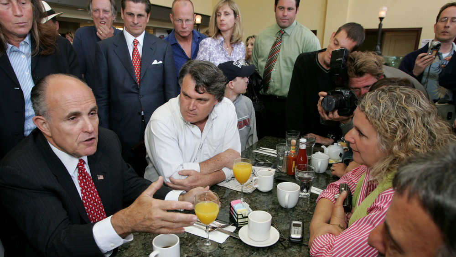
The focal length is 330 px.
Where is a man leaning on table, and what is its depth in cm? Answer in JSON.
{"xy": [194, 131], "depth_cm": 167.4}
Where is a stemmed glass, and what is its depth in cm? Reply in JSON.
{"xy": [207, 216], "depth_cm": 106.9}
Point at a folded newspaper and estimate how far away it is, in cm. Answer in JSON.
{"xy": [247, 184], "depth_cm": 144.1}
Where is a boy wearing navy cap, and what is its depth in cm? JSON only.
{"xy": [240, 101], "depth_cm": 227.6}
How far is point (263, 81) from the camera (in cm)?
268.4
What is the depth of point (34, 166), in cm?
109.5
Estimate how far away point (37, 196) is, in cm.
106.4
